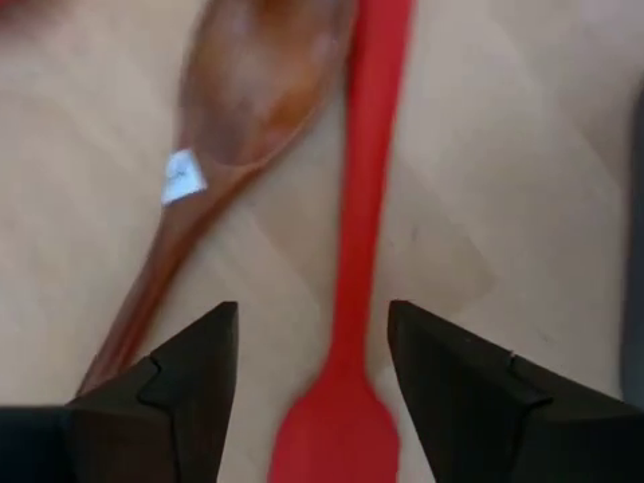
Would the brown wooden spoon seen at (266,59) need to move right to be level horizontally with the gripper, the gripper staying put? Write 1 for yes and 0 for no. 1
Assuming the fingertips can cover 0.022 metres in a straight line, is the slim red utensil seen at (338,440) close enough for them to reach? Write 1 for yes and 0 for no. 0
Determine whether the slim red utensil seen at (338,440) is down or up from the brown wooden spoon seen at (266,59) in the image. Down
